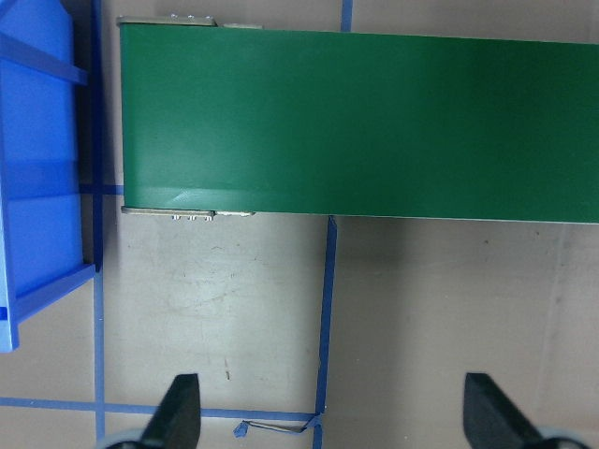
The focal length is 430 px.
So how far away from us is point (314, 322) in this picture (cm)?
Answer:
46.2 cm
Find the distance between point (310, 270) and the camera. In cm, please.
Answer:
45.4 cm
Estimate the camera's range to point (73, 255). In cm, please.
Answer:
42.5 cm
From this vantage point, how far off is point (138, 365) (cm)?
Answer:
46.7 cm
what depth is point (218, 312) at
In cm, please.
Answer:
45.9 cm
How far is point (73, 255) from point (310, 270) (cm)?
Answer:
23.5 cm
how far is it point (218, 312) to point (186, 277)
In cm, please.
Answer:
5.0 cm
